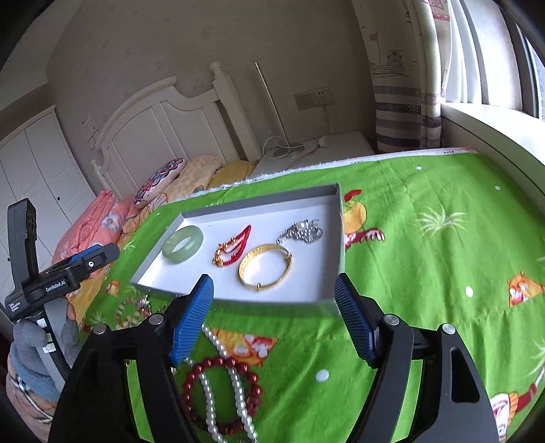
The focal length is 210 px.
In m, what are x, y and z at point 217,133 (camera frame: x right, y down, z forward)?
(-0.303, -0.492, 1.021)

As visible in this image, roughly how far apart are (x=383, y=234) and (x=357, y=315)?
0.505ft

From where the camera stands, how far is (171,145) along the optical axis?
1.11 m

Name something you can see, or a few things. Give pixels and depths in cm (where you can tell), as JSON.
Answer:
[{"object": "jade bangle", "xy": [182, 243]}, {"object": "red cord bracelet", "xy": [232, 247]}, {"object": "green cloth", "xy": [425, 272], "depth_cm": 15.3}, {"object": "dark red bead bracelet", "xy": [222, 384]}, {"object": "shallow white box", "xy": [306, 289], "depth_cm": 19.4}, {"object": "gold bangle", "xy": [265, 267]}]

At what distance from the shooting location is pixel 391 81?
0.48m

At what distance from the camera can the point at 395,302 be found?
0.481 feet

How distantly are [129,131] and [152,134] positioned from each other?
0.742 ft

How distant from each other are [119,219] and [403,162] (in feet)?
4.42

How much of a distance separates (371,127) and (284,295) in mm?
980

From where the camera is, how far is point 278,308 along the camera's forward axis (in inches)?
6.55

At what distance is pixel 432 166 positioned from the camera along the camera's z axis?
0.27 m

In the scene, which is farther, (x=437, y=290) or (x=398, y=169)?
(x=398, y=169)

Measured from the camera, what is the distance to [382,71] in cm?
47.5

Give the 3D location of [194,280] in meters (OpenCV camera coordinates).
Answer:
(-0.106, 0.073, 0.258)

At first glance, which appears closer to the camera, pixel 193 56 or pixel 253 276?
pixel 253 276

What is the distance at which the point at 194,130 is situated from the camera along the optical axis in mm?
1026

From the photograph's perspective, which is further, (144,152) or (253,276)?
(144,152)

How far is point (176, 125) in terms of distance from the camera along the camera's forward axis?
1.02m
